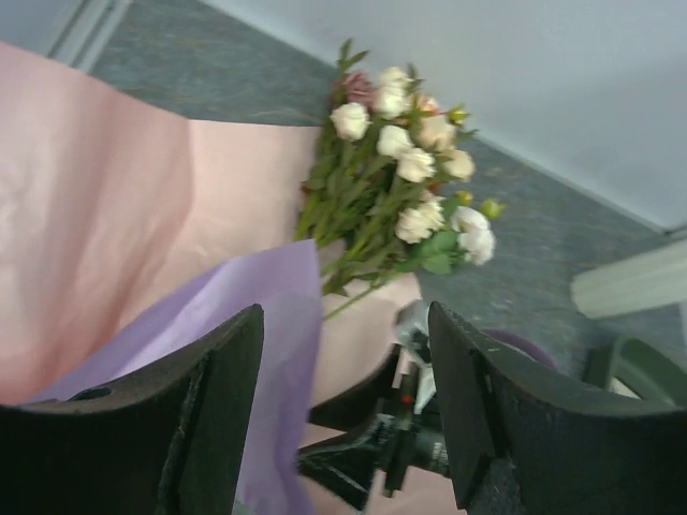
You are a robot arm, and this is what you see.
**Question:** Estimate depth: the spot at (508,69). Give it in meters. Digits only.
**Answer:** 0.644

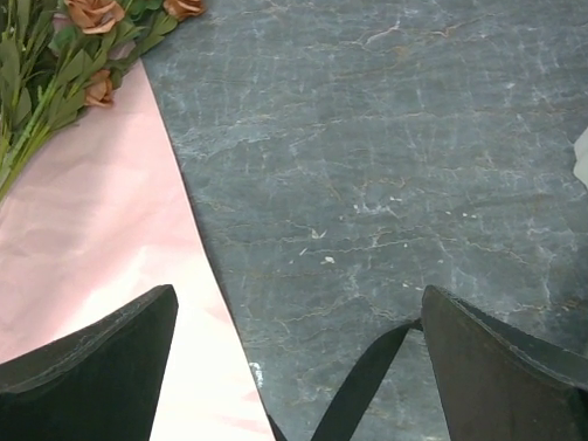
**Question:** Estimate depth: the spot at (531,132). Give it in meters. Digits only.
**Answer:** 0.388

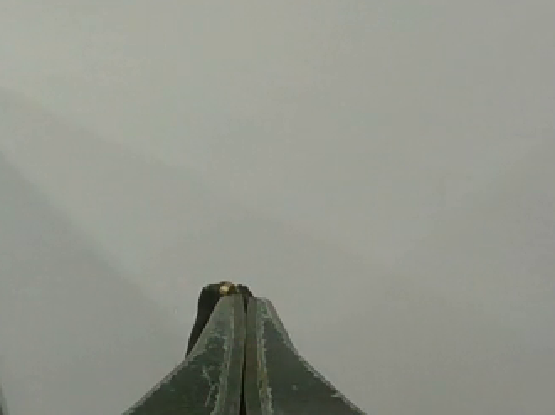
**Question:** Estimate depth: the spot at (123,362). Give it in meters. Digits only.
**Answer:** 0.900

